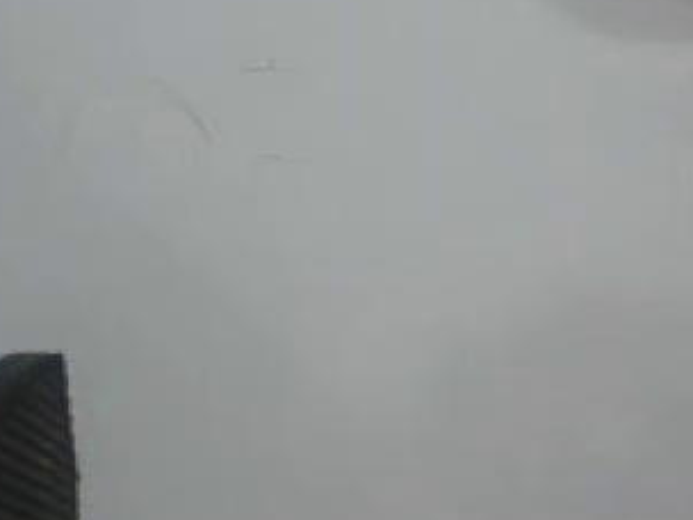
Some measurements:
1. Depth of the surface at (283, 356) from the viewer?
40.6 centimetres.
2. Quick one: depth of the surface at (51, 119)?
Close to 46.6 centimetres.
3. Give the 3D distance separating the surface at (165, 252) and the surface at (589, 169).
Somewhere around 15.9 centimetres.
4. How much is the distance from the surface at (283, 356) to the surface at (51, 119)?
approx 14.0 centimetres
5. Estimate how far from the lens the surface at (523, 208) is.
Looks like 43.1 centimetres.
